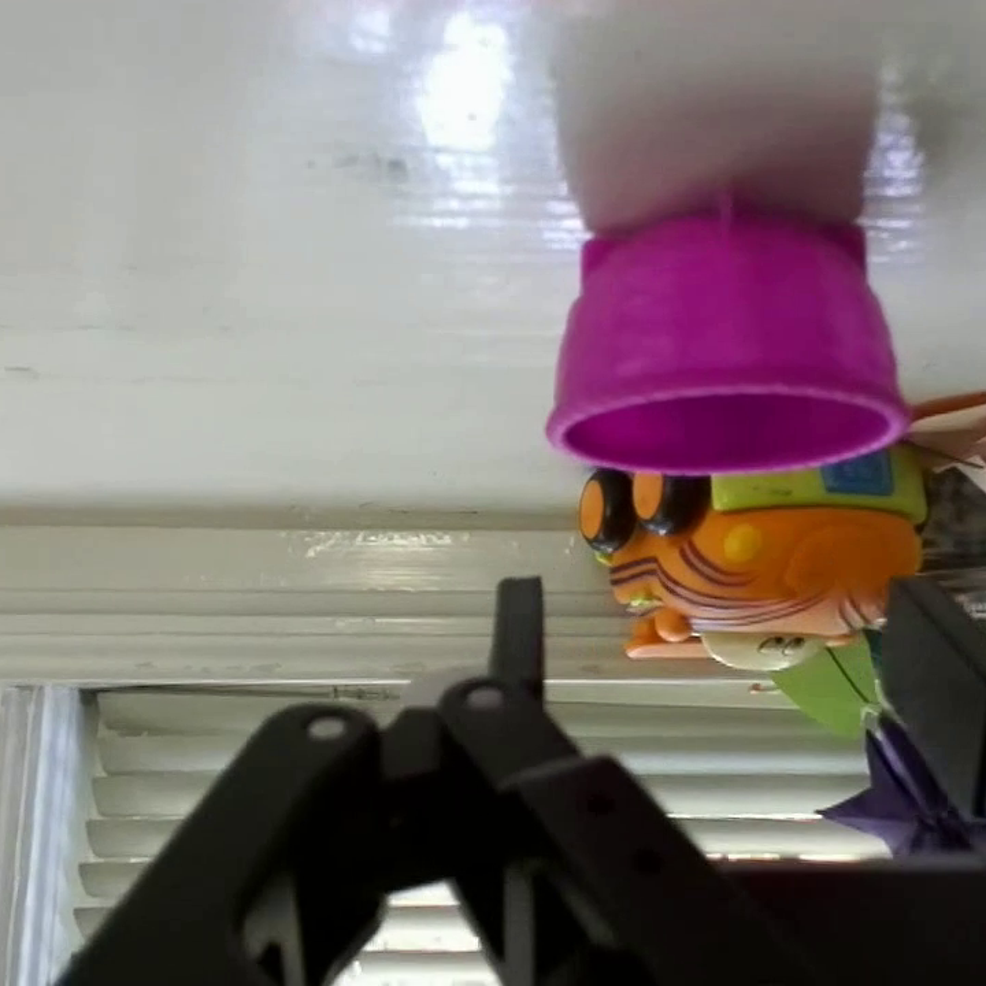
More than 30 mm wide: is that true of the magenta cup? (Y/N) Y.
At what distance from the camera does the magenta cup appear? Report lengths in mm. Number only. 143
